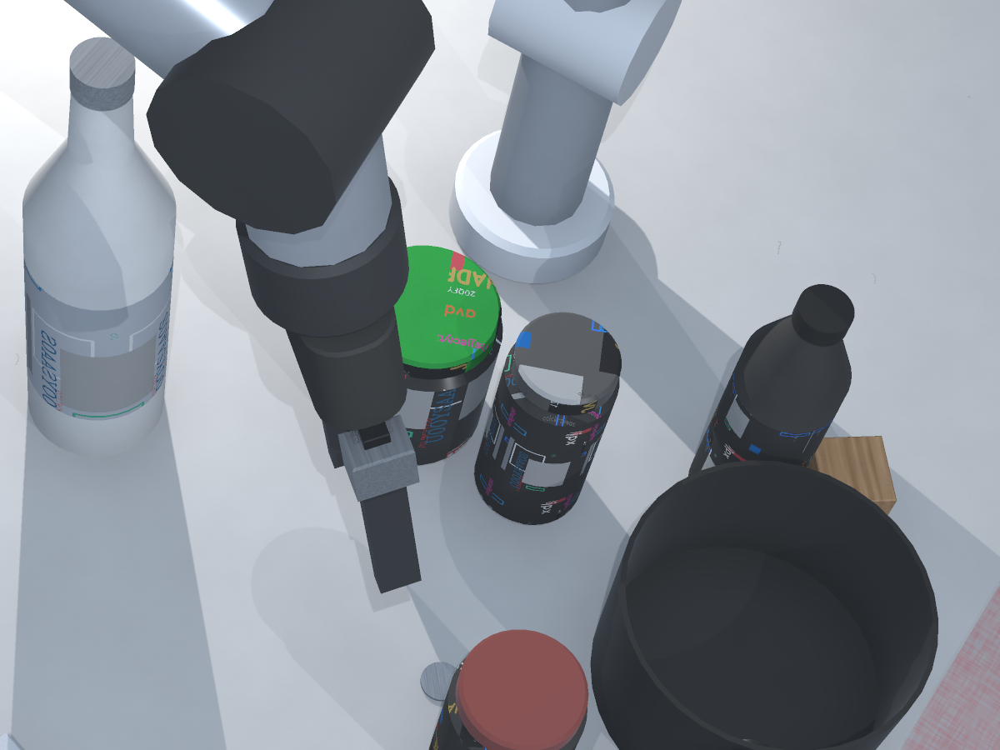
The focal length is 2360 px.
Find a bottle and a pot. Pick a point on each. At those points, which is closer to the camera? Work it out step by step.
Bottle: at (97, 268), depth: about 115.8 cm
Pot: at (763, 617), depth: about 132.3 cm
Comparison: 115.8 < 132.3
Closer to the camera: bottle
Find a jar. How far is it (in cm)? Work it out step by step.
Position in the image: (514, 697)
Opposite edges: (448, 689), (587, 689)
Size in pixels = 587 - 448 = 139 px
Physical size: about 7.0 cm
Distance = focal length * physical size / size in pixels = 2360 * 7.0 / 139 = 118.8 cm
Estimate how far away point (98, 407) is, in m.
1.27
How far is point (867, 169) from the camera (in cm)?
150.9
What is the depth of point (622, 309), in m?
1.42
